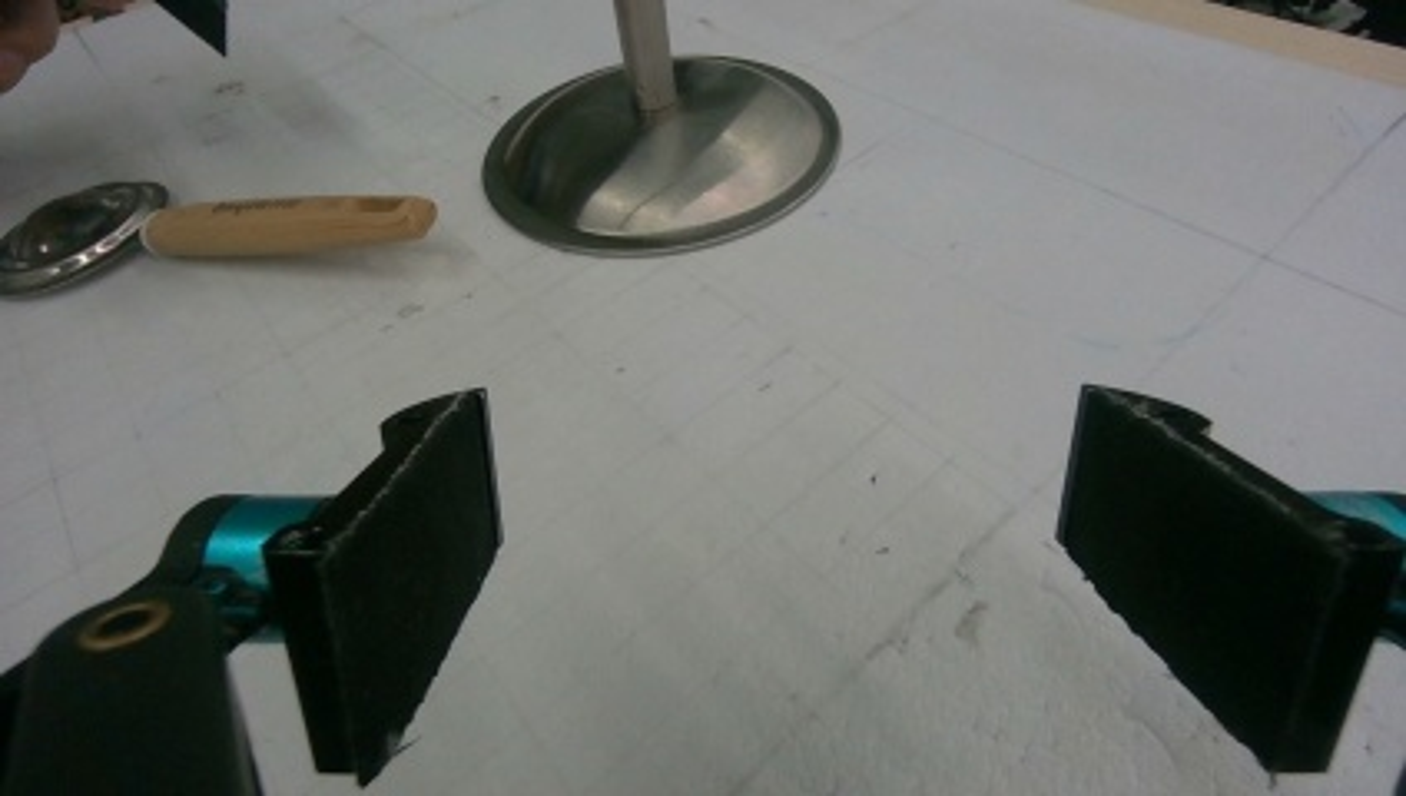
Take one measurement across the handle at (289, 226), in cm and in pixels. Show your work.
Real size ≈ 1.8 cm
Edges: (288, 201), (291, 254)
Apparent size = √((291 - 288)² + (254 - 201)²) = 53 px
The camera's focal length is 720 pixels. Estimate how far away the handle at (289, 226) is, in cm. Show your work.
Distance from the camera = focal length · real size / apparent size = 720 · 1.8 / 53 = 24.5 cm
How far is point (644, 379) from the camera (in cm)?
21.4
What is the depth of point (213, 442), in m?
0.215
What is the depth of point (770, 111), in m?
0.298
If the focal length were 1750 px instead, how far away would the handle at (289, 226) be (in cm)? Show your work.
Distance from the camera = focal length · real size / apparent size = 1750 · 1.8 / 53 = 59.4 cm
